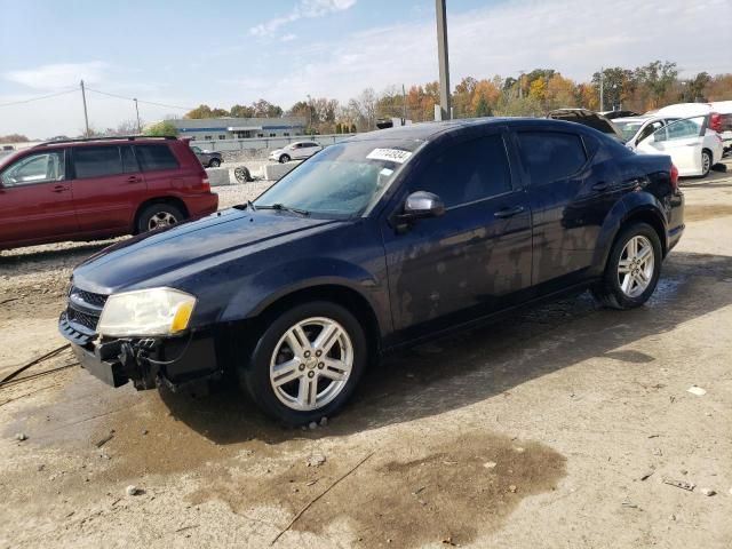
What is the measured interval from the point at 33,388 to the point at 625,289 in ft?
15.5

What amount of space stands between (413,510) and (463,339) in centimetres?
233

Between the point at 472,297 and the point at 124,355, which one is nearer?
the point at 124,355

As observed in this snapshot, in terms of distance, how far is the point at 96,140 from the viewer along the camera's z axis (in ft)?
31.2

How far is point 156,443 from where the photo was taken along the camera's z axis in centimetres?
354

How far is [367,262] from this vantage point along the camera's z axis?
3.68 meters

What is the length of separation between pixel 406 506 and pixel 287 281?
51.8 inches

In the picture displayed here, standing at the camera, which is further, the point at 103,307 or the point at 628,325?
the point at 628,325

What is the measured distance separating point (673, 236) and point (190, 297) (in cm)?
443

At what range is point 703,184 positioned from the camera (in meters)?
14.0

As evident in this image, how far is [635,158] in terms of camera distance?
529 centimetres

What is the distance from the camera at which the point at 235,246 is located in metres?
3.59

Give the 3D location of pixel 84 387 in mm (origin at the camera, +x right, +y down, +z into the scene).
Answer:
(-2039, 815, 4461)

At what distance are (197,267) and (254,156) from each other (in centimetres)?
5372

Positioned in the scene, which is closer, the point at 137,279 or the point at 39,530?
the point at 39,530

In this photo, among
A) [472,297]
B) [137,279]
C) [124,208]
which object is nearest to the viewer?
[137,279]

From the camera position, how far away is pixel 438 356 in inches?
182

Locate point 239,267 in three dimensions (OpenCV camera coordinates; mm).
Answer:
(-687, -40, 3354)

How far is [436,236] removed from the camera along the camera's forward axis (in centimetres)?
395

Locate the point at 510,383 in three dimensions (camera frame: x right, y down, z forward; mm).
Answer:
(942, 711, 4016)

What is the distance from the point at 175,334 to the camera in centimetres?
319

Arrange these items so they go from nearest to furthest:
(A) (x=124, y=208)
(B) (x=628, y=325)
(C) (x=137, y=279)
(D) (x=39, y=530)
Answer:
(D) (x=39, y=530) → (C) (x=137, y=279) → (B) (x=628, y=325) → (A) (x=124, y=208)

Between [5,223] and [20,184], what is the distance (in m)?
0.61
